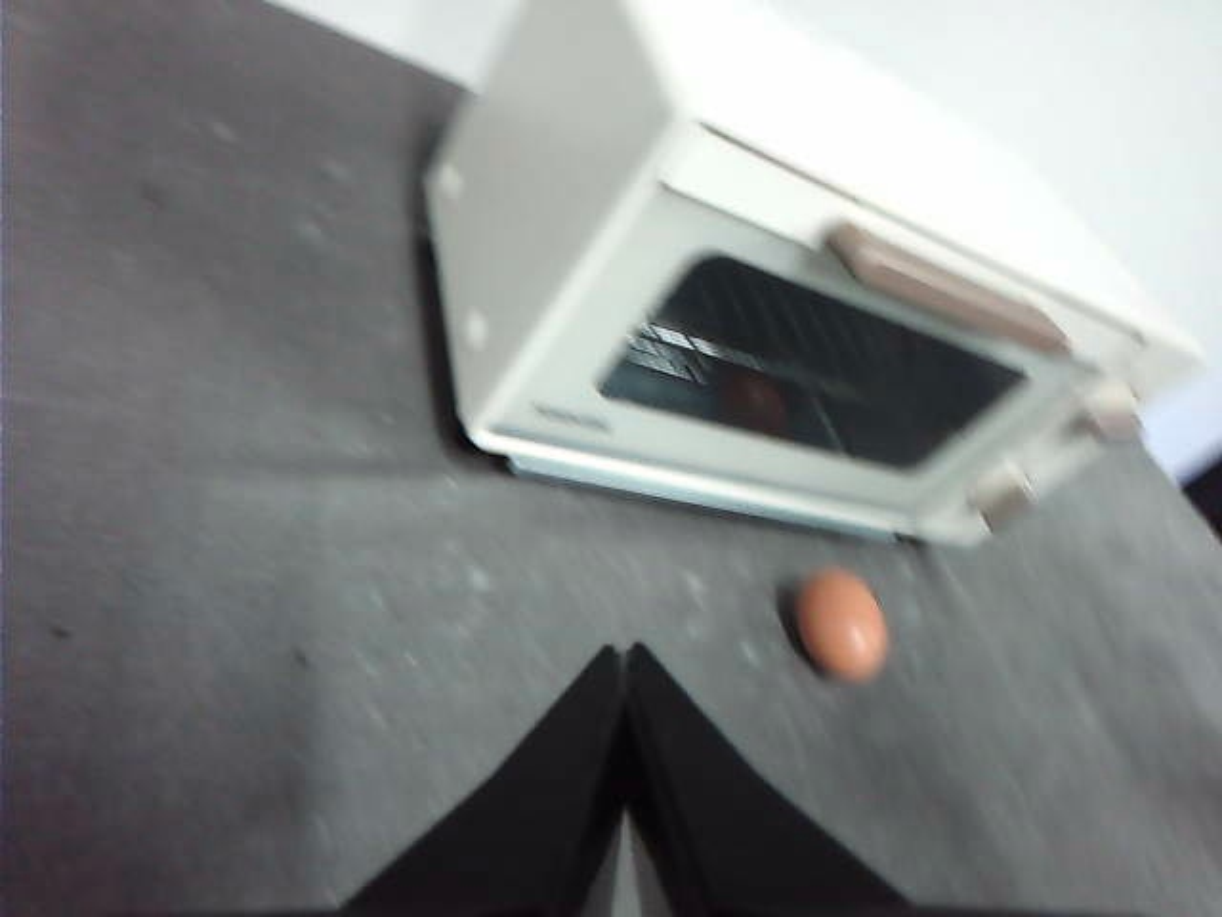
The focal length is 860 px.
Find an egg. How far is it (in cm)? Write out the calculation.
Pixel: (844, 625)
Edges: (815, 575), (867, 679)
Apparent span = sqrt((867 - 815)**2 + (679 - 575)**2) = 116 px
Actual span ~ 5.8 cm
Depth = focal length * actual span / apparent span = 860 * 5.8 / 116 = 43.0 cm
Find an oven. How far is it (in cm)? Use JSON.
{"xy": [556, 232], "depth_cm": 34.2}
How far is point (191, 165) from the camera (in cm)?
45.5
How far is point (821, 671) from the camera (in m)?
0.456
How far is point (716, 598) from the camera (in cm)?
45.1
